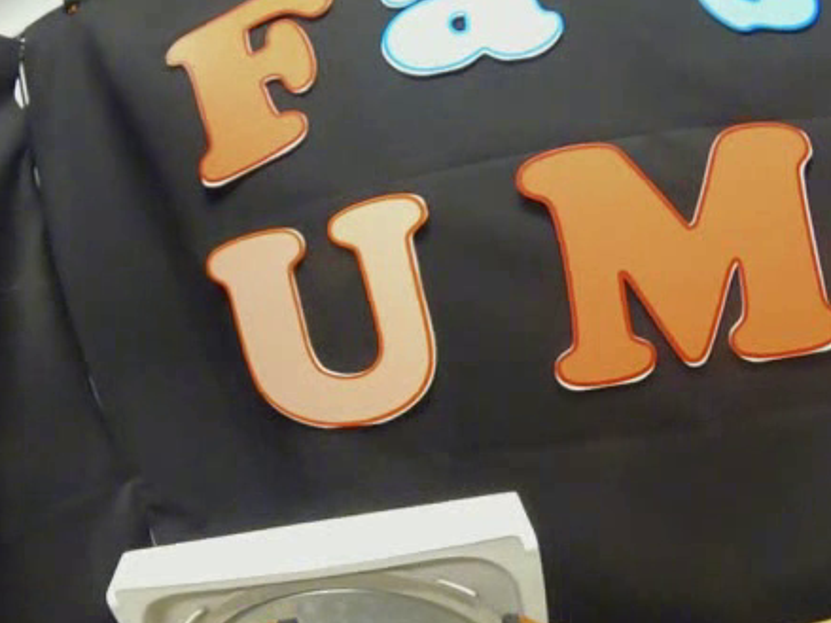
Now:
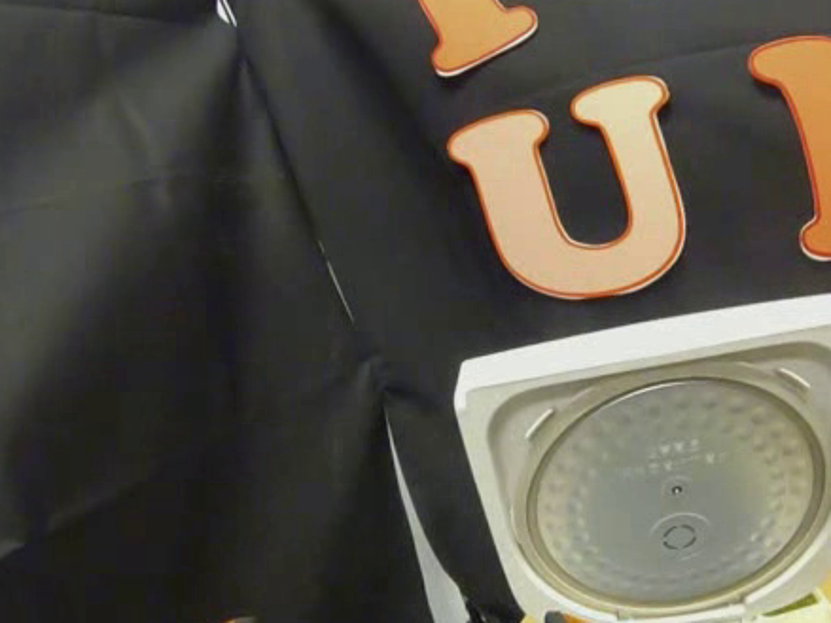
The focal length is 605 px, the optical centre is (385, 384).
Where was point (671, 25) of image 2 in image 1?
[445, 132]
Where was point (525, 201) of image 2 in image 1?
[279, 326]
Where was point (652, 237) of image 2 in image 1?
[402, 367]
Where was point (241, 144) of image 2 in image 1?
[10, 246]
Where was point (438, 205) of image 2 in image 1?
[201, 321]
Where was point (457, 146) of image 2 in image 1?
[215, 264]
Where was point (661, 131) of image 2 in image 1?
[417, 255]
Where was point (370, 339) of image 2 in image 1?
[128, 454]
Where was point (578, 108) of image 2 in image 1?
[335, 228]
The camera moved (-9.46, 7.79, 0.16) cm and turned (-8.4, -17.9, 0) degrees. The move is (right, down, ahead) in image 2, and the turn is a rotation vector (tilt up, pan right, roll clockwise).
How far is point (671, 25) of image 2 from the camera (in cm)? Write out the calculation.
Match in image 1: (445, 132)
Lens distortion: too large to triangulate
Depth ≈ 59.8 cm
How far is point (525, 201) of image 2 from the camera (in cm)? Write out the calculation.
Match in image 1: (279, 326)
Lens distortion: too large to triangulate
Depth ≈ 83.5 cm
